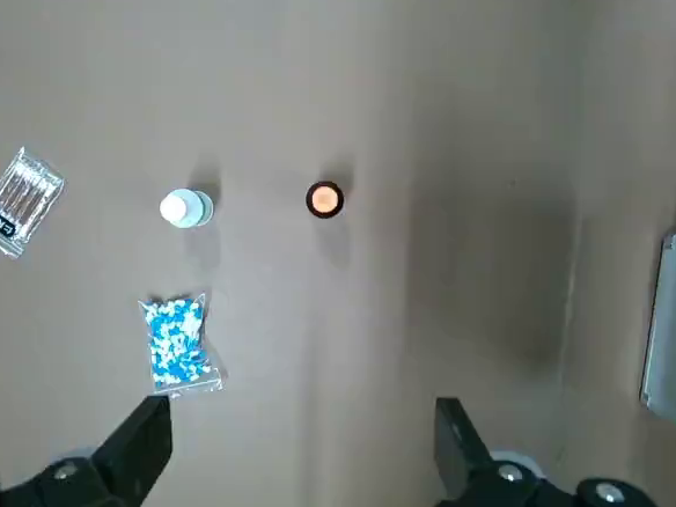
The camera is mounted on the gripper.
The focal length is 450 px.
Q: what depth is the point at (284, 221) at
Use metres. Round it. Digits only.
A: 0.60
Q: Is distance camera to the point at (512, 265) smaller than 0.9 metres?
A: yes
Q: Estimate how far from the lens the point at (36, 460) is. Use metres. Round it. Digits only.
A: 0.61
